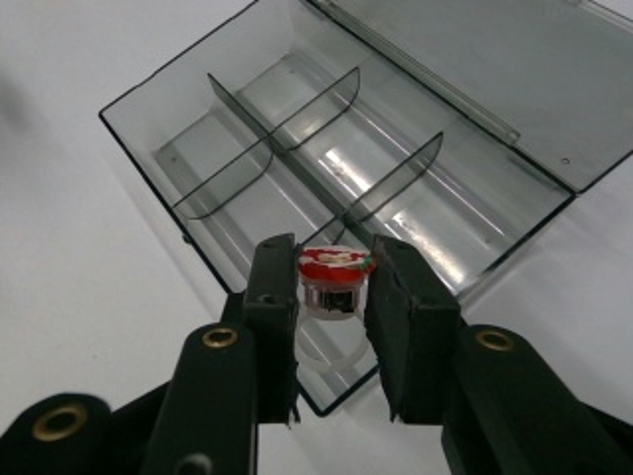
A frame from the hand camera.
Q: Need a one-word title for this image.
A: Gripper
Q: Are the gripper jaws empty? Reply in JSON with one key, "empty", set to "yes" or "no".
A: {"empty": "no"}
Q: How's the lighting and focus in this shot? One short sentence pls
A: Lighting is a bit dim with some glare on the clear plastic, and the focus is slightly soft.
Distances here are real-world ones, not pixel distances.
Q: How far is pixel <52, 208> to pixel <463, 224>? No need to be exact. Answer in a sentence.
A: Going straight from pixel <52, 208> to pixel <463, 224> covers 0.23 m.
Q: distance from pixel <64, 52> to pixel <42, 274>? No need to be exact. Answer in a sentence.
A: The segment joining pixel <64, 52> and pixel <42, 274> has a length of 0.17 m.
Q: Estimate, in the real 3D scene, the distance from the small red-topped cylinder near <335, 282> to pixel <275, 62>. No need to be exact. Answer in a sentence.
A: The segment joining the small red-topped cylinder near <335, 282> and pixel <275, 62> has a length of 0.22 m.
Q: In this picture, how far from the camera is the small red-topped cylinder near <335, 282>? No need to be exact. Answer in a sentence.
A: The range from the camera to the small red-topped cylinder near <335, 282> is 0.08 m.
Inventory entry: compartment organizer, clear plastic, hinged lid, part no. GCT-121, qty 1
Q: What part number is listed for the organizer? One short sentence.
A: The listed part number is GCT-121.
